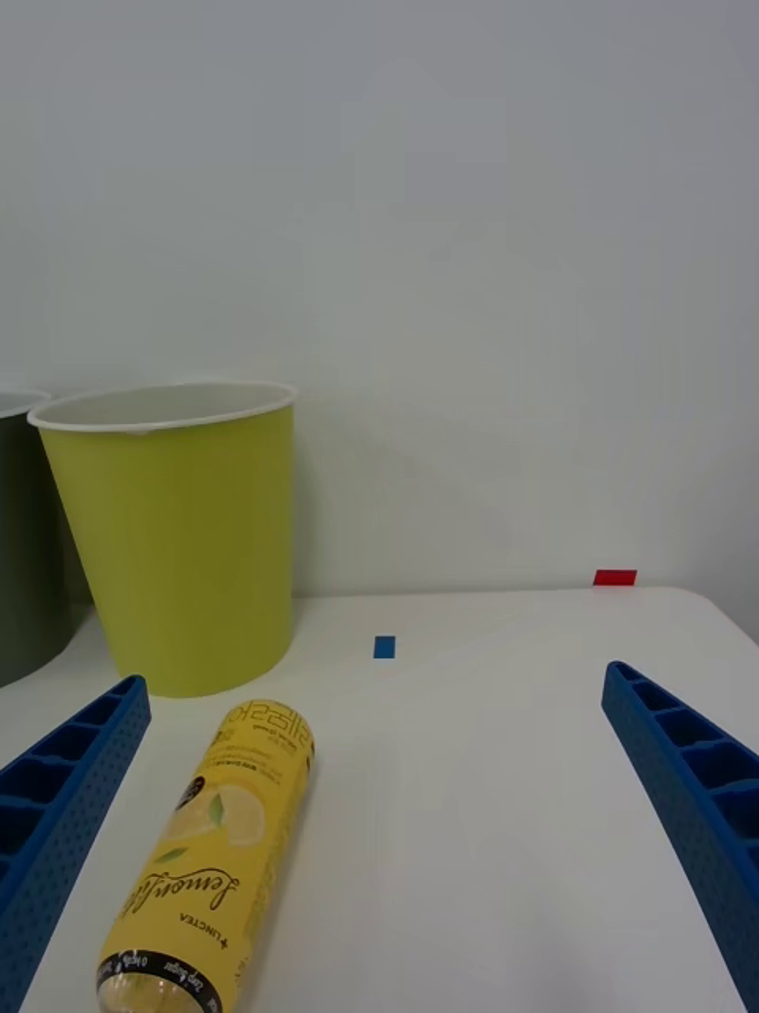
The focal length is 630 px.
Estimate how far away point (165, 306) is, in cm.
55.6
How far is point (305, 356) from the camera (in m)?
0.572
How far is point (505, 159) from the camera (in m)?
0.510
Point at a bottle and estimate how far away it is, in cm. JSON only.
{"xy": [212, 871], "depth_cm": 28.0}
